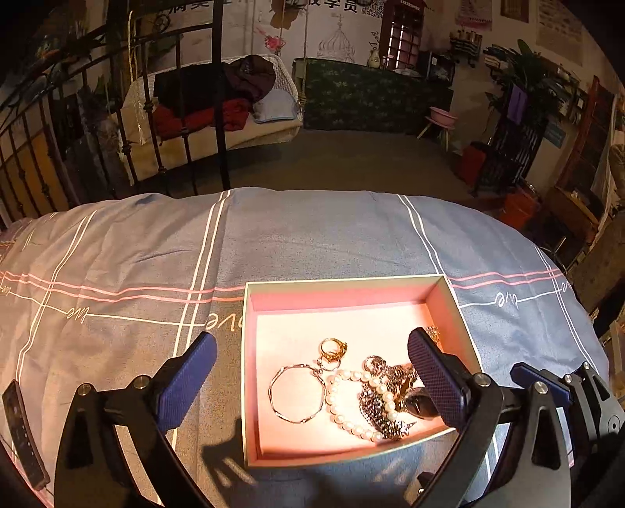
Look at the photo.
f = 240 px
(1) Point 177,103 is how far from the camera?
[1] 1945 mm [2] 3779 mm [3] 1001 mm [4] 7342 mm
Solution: 3
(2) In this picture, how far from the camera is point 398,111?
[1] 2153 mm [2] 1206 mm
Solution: 1
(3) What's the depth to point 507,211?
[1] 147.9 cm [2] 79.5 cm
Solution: 1
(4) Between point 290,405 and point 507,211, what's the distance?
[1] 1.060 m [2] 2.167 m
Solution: 2
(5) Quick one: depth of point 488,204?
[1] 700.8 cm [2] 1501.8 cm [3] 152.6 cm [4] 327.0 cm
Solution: 3
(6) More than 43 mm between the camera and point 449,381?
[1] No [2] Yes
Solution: 2
